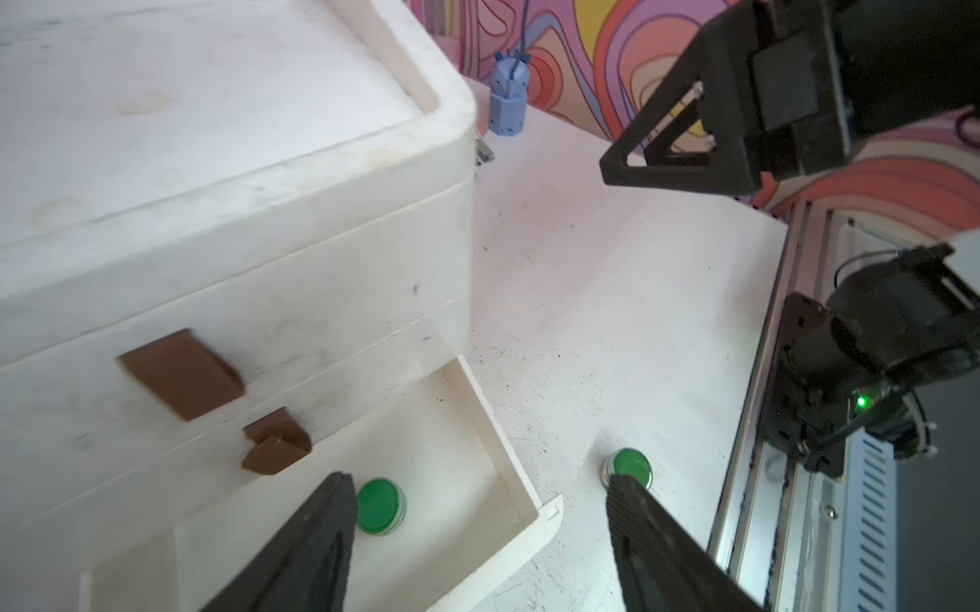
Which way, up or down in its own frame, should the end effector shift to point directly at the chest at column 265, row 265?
Up.
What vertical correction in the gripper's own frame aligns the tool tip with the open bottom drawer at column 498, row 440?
Down: 0.109 m.
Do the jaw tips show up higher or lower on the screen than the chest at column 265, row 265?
Lower.
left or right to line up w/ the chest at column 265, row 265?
Left.
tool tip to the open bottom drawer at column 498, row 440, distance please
0.160 m.
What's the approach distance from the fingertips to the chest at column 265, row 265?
0.049 m.
